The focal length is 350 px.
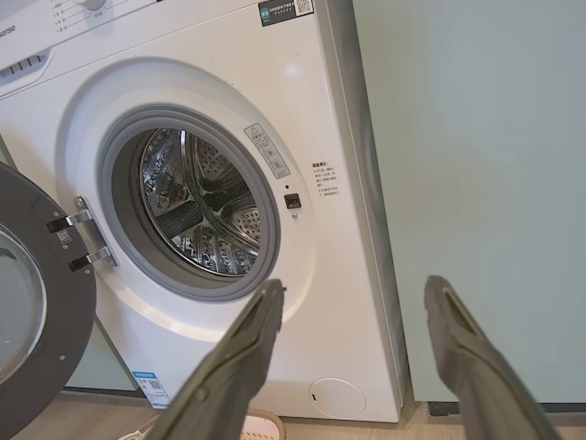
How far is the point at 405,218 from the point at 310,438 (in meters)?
0.514

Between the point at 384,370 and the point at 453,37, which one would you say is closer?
the point at 453,37

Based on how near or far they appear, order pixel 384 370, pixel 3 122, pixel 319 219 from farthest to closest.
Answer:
pixel 3 122 > pixel 384 370 > pixel 319 219

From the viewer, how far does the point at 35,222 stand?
2.046 ft

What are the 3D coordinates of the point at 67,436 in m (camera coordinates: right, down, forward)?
(-0.558, 0.538, 0.924)

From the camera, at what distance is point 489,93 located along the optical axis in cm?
38.5

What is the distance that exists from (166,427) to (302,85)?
438mm

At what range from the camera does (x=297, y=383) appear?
0.675 metres

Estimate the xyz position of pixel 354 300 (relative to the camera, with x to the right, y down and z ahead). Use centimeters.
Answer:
(10.0, 13.1, 55.0)

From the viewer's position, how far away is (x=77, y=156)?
0.655 metres

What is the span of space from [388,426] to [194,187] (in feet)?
2.366

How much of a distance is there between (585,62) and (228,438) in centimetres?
48.7

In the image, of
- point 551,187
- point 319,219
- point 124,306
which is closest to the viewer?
point 551,187

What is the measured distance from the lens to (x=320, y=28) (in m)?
0.416

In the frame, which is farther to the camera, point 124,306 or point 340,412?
point 124,306

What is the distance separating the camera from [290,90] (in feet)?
1.503

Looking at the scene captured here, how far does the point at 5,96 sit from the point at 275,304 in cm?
74.5

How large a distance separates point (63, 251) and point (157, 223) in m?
0.170

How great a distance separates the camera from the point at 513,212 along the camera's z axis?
42.3cm

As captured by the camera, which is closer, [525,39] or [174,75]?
[525,39]

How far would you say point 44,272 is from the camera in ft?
2.047

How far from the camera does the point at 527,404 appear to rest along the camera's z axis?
0.187ft

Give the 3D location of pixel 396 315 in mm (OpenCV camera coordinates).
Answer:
(178, 165, 573)
